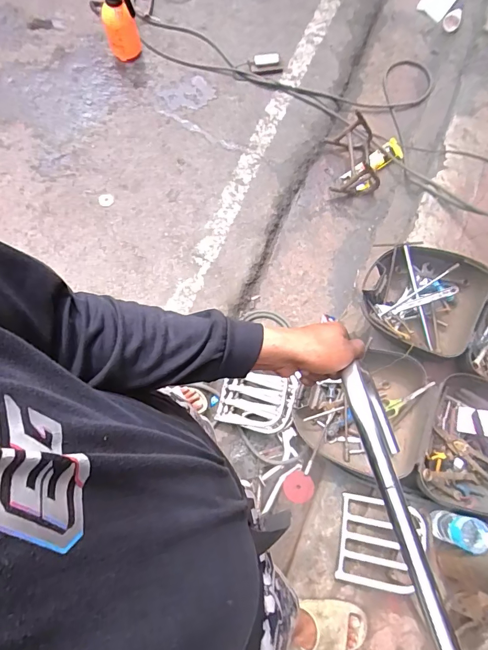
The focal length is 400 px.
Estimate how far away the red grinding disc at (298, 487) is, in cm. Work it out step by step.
Edge pixels: (298, 469), (298, 504)
True span ≈ 11.9 cm
Span in the image = 504 − 469 = 35 px
Distance from the camera = focal length × true span / span in the image = 400 × 11.9 / 35 = 136.0 cm
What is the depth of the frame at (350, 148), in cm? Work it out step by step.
Edge pixels: (358, 111), (362, 194)
True span ≈ 36.3 cm
Span in the image = √((362 − 358)² + (194 − 111)²) = 83 px
Distance from the camera = focal length × true span / span in the image = 400 × 36.3 / 83 = 174.9 cm
